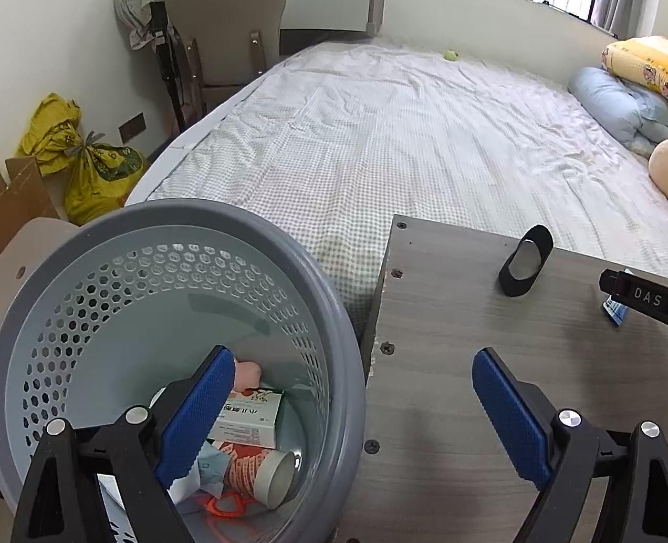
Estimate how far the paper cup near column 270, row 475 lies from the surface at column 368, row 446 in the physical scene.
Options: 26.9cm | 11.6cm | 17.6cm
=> 17.6cm
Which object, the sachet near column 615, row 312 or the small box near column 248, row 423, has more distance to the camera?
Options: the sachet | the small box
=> the small box
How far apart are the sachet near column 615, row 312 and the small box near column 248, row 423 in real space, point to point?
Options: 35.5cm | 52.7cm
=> 35.5cm
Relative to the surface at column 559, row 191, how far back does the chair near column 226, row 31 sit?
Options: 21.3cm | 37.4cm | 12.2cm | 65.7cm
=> 37.4cm
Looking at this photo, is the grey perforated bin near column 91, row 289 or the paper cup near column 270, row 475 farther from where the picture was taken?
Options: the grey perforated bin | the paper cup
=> the paper cup
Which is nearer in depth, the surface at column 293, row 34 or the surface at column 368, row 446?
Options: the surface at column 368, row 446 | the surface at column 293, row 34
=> the surface at column 368, row 446
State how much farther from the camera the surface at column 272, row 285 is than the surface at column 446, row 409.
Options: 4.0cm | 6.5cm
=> 6.5cm
